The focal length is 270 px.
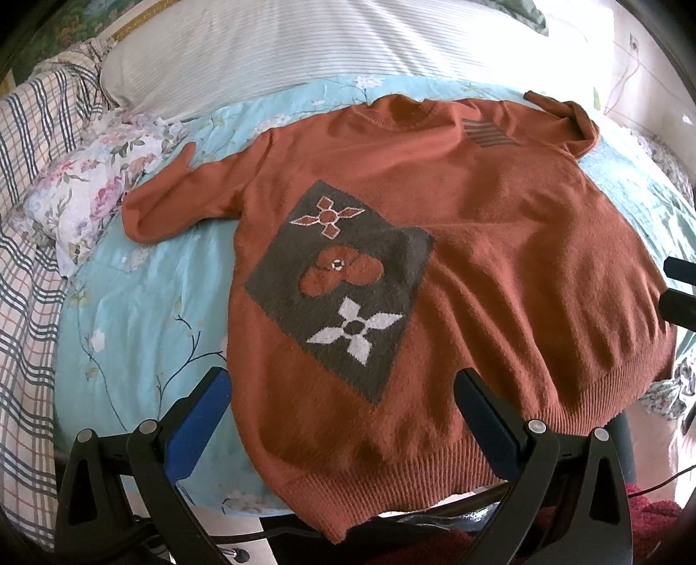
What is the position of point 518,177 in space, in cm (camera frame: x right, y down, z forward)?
(22.2, -14.5, 26.5)

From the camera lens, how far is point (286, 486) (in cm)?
15.5

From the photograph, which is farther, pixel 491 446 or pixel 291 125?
pixel 291 125

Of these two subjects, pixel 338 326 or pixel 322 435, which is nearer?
pixel 322 435

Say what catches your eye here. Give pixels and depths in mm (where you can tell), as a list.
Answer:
- rust-orange sweater (500, 244): 220 mm
- floral cloth (87, 187)
- white striped pillow (305, 48)
- plaid blanket (26, 244)
- light blue floral sheet (144, 304): 247 mm

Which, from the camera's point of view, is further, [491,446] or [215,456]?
[215,456]

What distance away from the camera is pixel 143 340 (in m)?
0.22

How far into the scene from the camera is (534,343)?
0.17 meters

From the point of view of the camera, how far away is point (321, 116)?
393 mm

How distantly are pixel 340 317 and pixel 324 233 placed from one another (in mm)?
91

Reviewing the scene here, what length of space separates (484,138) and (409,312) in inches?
12.92

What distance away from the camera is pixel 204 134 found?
1.445ft

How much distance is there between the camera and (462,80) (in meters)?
0.45

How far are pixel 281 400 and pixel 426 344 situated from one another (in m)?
0.11

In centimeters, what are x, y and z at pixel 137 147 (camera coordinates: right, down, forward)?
(-44.9, -31.5, 39.4)

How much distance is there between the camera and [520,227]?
22.6 cm

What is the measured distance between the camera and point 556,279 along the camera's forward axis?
187mm

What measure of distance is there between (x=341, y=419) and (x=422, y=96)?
0.57 m
